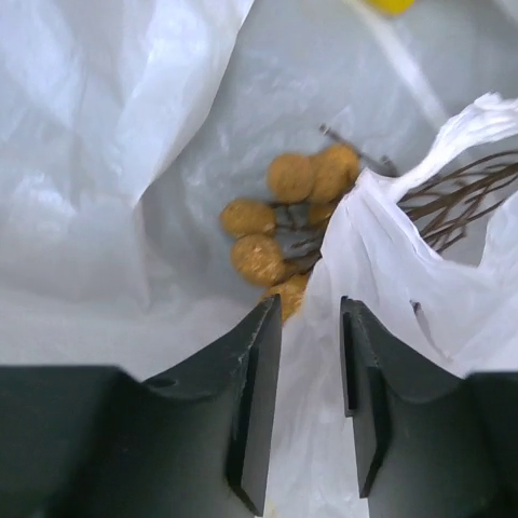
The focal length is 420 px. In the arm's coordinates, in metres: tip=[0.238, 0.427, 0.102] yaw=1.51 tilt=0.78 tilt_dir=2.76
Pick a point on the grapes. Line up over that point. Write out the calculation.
Grapes: at (259, 259)
Spot straight below the gripper: (277, 278)
Offset right in the image ≈ -0.009 m
Offset up in the image ≈ 0.009 m
Image right, in the arm's axes = (cos(yaw), sin(yaw)) = (cos(1.51), sin(1.51)) = (0.061, 0.998)
Image up, in the arm's axes = (-sin(yaw), cos(yaw)) = (-0.998, 0.061)
Move = offset right * image right + offset up * image up = -0.009 * (0.061, 0.998) + 0.009 * (-0.998, 0.061) = (-0.010, -0.008) m
Goal = tip + move = (0.238, 0.427) + (-0.010, -0.008) = (0.228, 0.419) m
Length of the move = sqrt((-0.010)^2 + (-0.008)^2) = 0.013 m
Lined up to begin with (within 0.02 m)? 0.013 < 0.02, so yes
